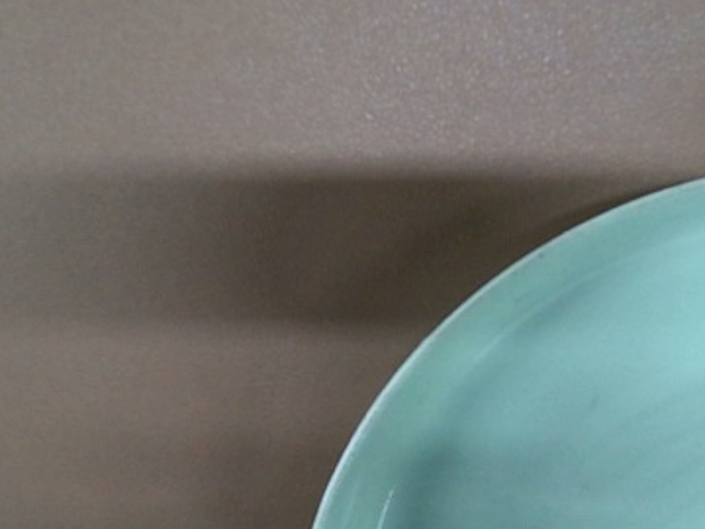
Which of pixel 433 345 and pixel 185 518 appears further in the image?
pixel 185 518

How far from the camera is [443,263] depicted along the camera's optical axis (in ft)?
0.458

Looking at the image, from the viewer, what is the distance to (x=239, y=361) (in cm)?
14.7

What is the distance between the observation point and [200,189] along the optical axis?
0.143 m

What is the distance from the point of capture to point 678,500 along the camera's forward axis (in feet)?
0.451

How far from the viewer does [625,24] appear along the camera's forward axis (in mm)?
129

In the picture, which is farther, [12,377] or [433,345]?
[12,377]

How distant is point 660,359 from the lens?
0.134 meters

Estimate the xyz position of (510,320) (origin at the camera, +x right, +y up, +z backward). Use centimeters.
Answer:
(2.9, -1.0, -13.5)

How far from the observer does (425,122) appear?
13.6cm

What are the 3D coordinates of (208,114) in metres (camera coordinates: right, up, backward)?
(-0.025, 0.027, -0.141)

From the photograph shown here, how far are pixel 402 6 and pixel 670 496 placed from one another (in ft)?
0.338

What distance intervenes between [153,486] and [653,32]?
127 mm

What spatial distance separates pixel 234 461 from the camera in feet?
0.493

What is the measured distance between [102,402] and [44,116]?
0.179ft

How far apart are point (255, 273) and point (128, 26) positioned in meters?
0.049

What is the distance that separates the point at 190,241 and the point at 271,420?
1.46 inches

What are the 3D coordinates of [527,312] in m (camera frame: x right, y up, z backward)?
(0.032, -0.009, -0.135)

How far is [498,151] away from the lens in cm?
13.5
